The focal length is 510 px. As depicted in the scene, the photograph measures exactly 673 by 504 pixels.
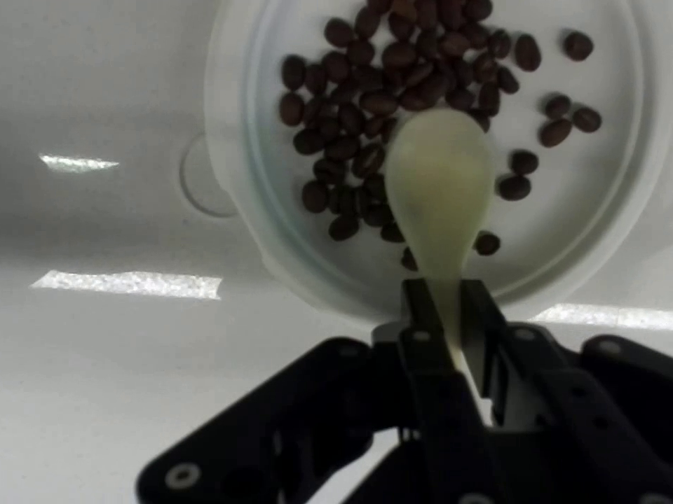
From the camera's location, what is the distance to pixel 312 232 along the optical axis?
0.189 meters

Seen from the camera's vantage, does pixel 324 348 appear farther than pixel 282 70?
No

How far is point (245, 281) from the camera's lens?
18.0cm

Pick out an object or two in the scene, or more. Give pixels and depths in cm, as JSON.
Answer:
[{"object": "white spoon", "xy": [440, 168], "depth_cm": 17.4}, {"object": "white plate", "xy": [573, 204], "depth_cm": 19.1}]

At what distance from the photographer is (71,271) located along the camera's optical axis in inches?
6.84

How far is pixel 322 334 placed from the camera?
18.7cm

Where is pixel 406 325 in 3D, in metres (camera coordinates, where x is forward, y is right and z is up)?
(0.146, 0.020, -0.021)

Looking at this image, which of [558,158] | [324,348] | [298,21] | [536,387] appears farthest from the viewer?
[558,158]

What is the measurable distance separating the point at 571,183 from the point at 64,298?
0.184 metres

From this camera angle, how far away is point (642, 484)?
0.071 meters

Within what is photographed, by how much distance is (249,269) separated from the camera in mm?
179

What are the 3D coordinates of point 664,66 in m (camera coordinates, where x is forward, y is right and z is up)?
(0.173, 0.112, 0.064)

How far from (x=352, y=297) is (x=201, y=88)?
0.088m

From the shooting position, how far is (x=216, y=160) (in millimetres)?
165

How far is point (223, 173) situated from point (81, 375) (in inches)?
3.47

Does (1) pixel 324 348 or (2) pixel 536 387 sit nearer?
(2) pixel 536 387

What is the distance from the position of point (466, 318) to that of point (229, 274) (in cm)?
8.1

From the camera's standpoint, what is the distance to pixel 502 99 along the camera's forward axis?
0.589ft
